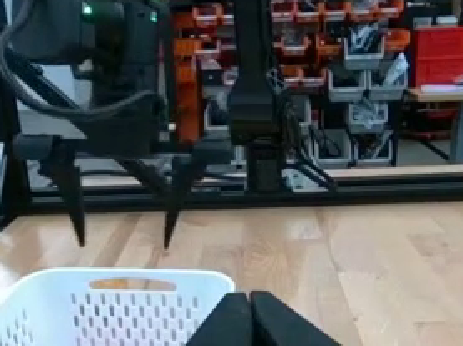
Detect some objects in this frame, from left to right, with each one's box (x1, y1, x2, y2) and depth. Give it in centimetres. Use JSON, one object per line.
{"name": "orange storage bin", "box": [316, 37, 343, 59], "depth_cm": 212.8}
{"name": "orange storage bin", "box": [384, 28, 411, 53], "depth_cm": 211.0}

